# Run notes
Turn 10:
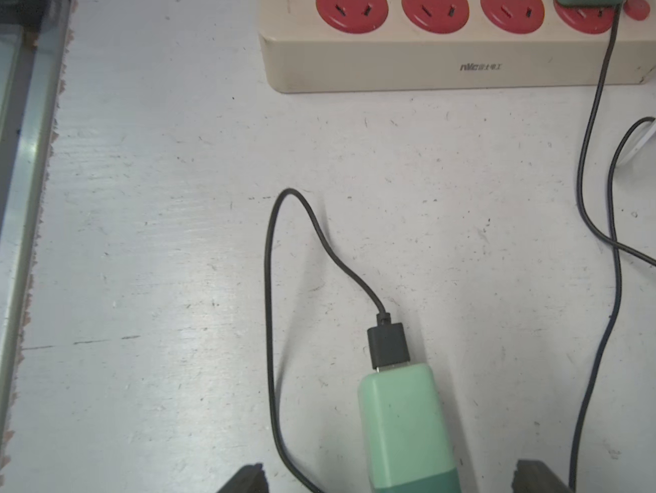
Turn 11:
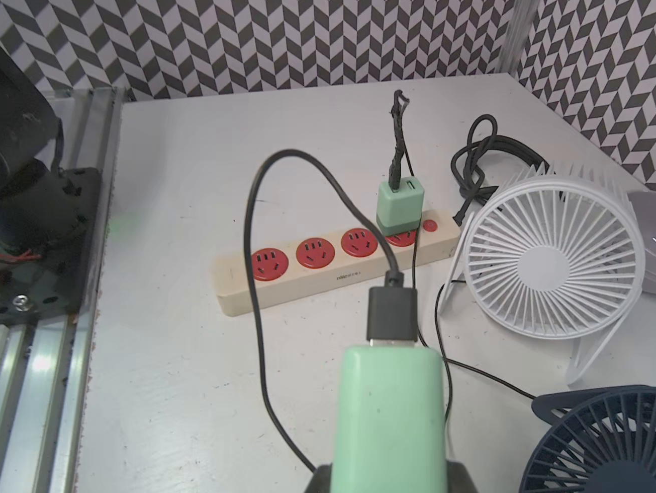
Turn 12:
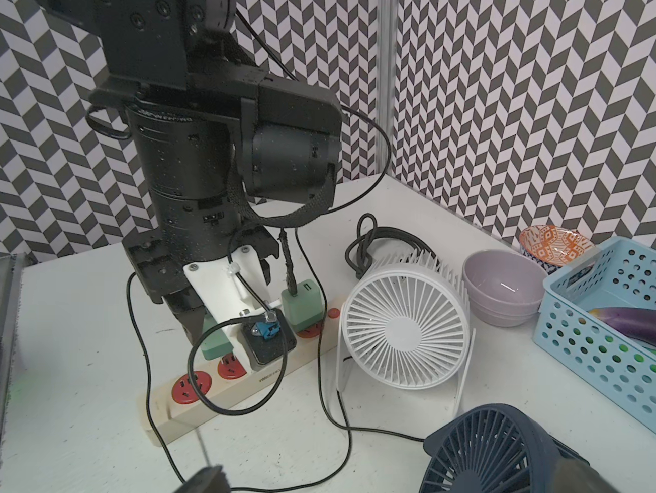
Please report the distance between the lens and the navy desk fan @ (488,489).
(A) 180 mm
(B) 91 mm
(A) 180 mm
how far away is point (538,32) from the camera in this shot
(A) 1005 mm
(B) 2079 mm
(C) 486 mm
(C) 486 mm
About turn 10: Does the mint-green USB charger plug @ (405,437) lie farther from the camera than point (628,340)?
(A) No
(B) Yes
(A) No
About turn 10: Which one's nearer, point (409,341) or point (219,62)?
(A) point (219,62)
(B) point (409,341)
(B) point (409,341)
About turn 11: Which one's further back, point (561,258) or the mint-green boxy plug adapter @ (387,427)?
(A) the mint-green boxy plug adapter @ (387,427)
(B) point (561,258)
(B) point (561,258)
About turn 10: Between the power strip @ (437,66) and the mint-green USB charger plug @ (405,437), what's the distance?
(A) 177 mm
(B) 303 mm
(A) 177 mm
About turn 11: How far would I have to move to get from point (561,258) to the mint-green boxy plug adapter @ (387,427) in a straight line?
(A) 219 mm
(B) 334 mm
(A) 219 mm
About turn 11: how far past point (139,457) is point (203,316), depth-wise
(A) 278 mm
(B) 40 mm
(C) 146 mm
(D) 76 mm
(D) 76 mm
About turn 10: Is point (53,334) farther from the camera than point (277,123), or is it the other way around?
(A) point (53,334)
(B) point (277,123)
(B) point (277,123)
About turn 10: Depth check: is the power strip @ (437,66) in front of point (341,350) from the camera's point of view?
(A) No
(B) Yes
(A) No
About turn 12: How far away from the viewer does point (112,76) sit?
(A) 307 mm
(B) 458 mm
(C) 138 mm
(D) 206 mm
(D) 206 mm
